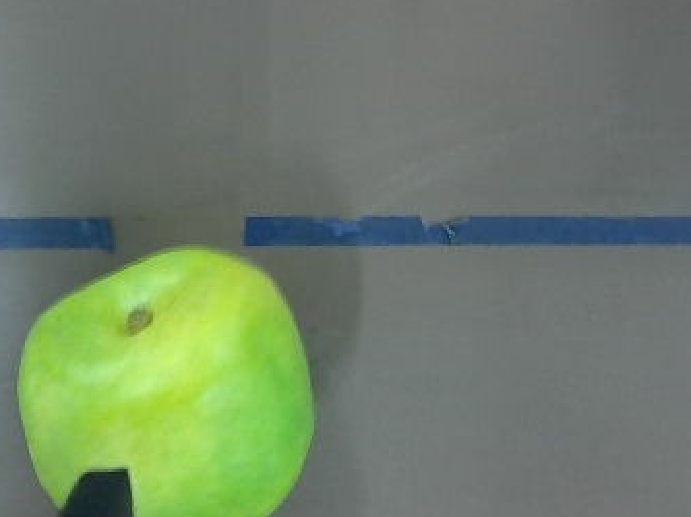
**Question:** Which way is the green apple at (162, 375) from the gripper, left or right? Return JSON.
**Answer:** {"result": "left"}

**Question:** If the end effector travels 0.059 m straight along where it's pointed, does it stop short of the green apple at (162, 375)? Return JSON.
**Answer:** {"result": true}

